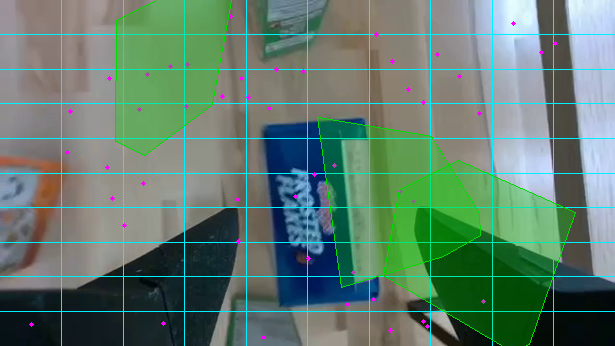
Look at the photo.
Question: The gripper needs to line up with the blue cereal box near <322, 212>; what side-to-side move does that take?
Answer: 0.4 centimeters to the left

